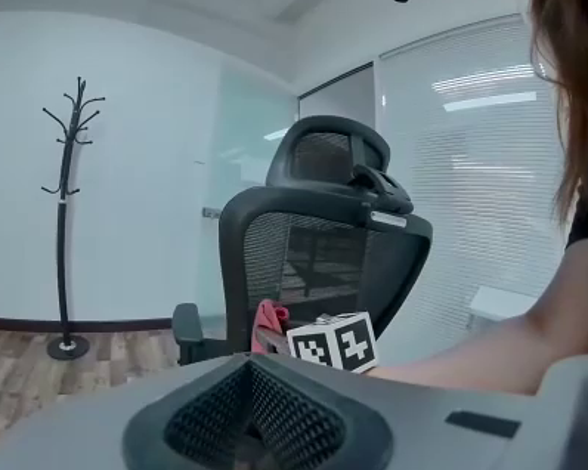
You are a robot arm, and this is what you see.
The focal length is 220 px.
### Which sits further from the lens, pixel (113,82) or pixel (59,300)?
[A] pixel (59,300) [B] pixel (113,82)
B

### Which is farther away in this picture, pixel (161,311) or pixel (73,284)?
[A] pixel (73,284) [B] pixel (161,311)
B

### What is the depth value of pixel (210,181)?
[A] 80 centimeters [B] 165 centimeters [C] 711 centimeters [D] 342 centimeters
B

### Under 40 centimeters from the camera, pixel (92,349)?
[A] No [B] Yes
A

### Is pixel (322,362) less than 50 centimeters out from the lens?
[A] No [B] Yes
B

